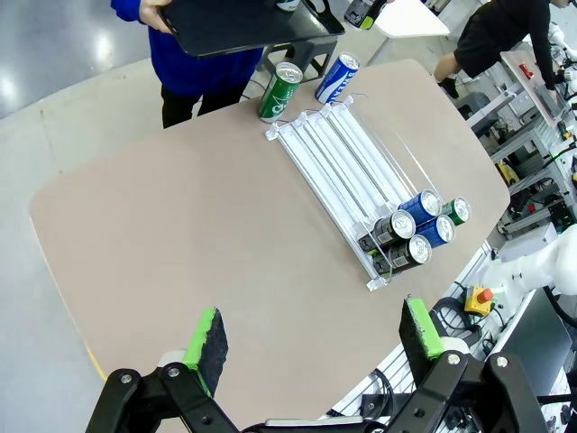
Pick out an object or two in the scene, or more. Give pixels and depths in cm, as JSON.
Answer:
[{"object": "rack", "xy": [342, 172], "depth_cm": 68.0}, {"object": "bare table", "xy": [181, 234], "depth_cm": 52.5}]

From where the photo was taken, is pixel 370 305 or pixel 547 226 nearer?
pixel 370 305

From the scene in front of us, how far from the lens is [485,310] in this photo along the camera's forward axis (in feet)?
2.651

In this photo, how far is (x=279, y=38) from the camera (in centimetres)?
62.0

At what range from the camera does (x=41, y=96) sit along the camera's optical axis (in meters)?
1.329

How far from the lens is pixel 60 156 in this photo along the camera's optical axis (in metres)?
1.295

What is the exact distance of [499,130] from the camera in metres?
2.767

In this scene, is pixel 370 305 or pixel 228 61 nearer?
pixel 370 305

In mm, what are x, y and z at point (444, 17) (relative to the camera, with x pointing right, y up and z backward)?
(1888, 2457, -3092)

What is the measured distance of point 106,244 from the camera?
474mm

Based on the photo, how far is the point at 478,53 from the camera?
1.808 meters

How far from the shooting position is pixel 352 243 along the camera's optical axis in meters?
0.630

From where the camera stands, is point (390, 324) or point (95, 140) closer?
point (390, 324)

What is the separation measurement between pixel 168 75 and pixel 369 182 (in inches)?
26.04

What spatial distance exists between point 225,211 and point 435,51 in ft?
11.436

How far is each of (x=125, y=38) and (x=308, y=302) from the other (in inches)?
77.94

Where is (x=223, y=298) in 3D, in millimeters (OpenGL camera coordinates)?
(-106, -126, -516)

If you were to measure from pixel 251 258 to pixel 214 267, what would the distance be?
0.068 m
